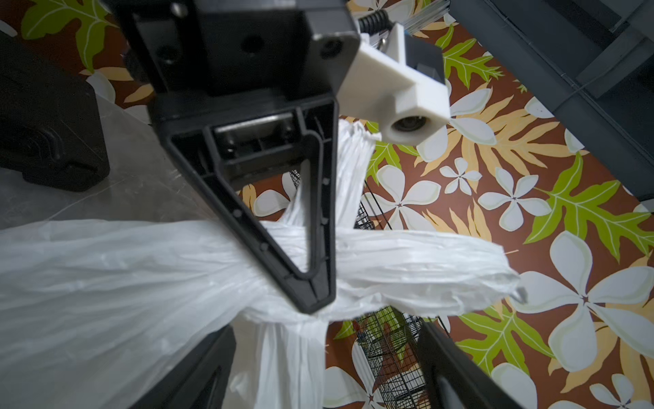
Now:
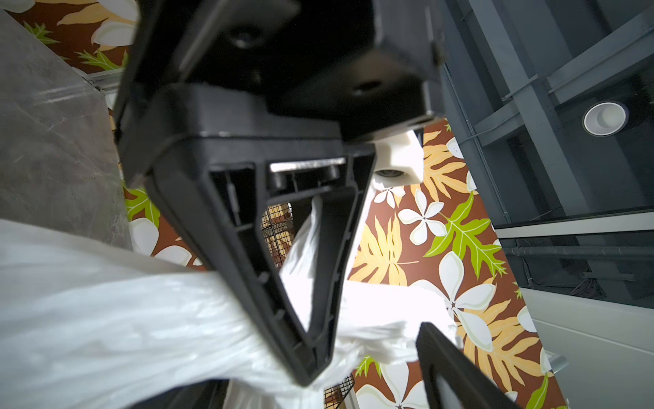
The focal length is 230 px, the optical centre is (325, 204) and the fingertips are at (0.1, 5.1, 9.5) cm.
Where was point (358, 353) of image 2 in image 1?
[372, 299]
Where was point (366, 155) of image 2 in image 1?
[322, 105]
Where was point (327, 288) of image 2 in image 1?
[314, 230]
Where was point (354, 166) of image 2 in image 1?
[308, 117]
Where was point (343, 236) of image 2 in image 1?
[317, 180]
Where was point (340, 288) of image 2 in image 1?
[331, 232]
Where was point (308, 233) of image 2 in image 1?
[298, 192]
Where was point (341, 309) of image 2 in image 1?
[340, 253]
